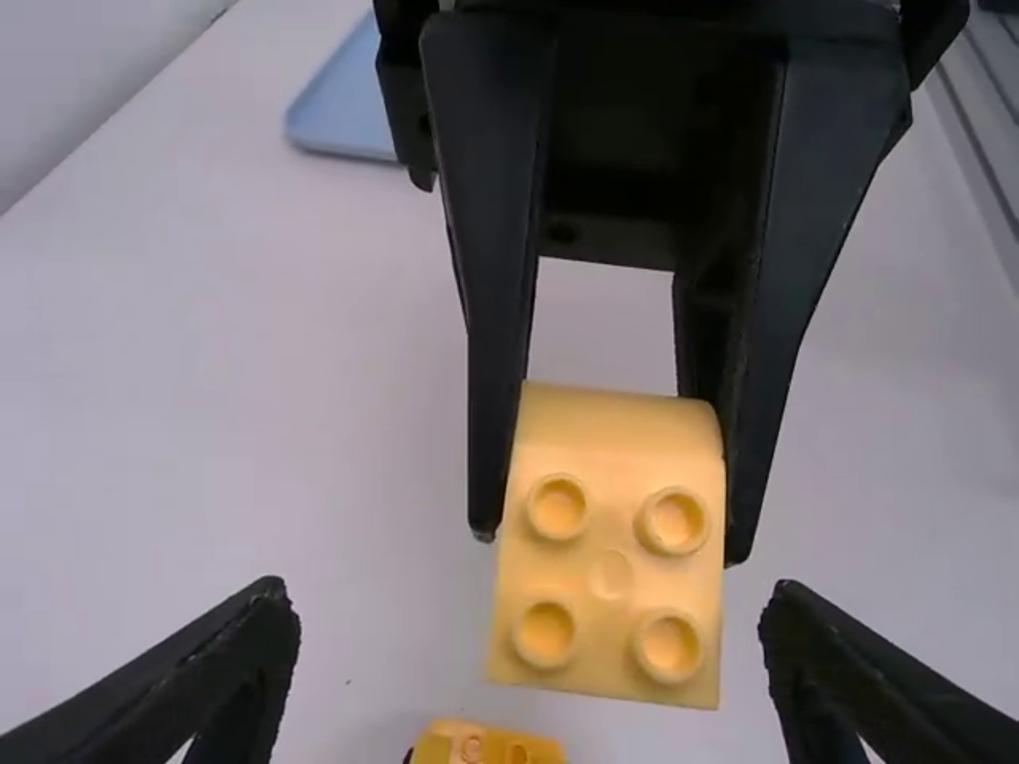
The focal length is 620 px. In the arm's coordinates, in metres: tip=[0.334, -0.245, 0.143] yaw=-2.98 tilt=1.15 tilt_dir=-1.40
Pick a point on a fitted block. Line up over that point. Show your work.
Fitted block: at (613, 518)
Where the gripper would land: (526, 613)
Offset right in the picture ≈ 0.012 m
Offset up in the picture ≈ 0.007 m
Picture right, in the arm's axes = (cos(yaw), sin(yaw)) = (cos(-2.98), sin(-2.98)) = (-0.987, -0.161)
Picture up, in the arm's axes = (-sin(yaw), cos(yaw)) = (0.161, -0.987)
Move = offset right × picture right + offset up × picture up = 0.012 × (-0.987, -0.161) + 0.007 × (0.161, -0.987) = (-0.011, -0.009) m
Target = tip + move = (0.334, -0.245) + (-0.011, -0.009) = (0.323, -0.254) m
Distance to move = √((-0.011)² + (-0.009)²) = 0.014 m
Lined up to begin with (within 0.02 m)? 0.014 < 0.02, so yes
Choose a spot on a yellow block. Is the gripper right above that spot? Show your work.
Yellow block: at (454, 740)
Where the gripper would land: (526, 613)
Offset right in the picture ≈ -0.028 m
Offset up in the picture ≈ 0.010 m, ignoring height (the point only appears below the landing spot because of the viewpoint)
Picture right, in the arm's axes = (cos(yaw), sin(yaw)) = (cos(-2.98), sin(-2.98)) = (-0.987, -0.161)
Picture up, in the arm's axes = (-sin(yaw), cos(yaw)) = (0.161, -0.987)
Move = offset right × picture right + offset up × picture up = -0.028 × (-0.987, -0.161) + 0.010 × (0.161, -0.987) = (0.029, -0.005) m
Target = tip + move = (0.334, -0.245) + (0.029, -0.005) = (0.363, -0.250) m
Distance to move = √(0.029² + (-0.005)²) = 0.029 m
Lined up (within 0.02 m)? 0.029 ≥ 0.02, so no
